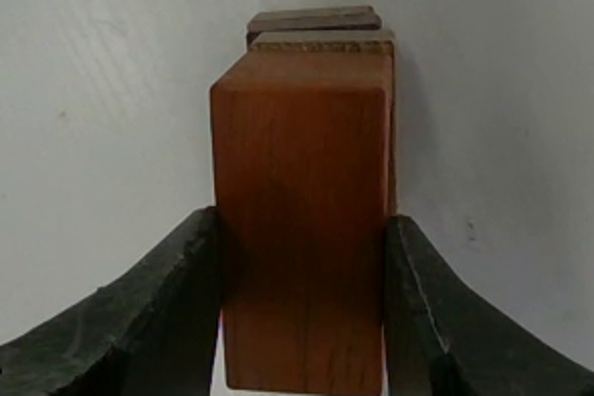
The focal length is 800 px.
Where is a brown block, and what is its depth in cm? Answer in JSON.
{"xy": [300, 116], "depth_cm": 13.3}
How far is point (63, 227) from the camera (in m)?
0.226
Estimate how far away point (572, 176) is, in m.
0.208
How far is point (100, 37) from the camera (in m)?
0.208
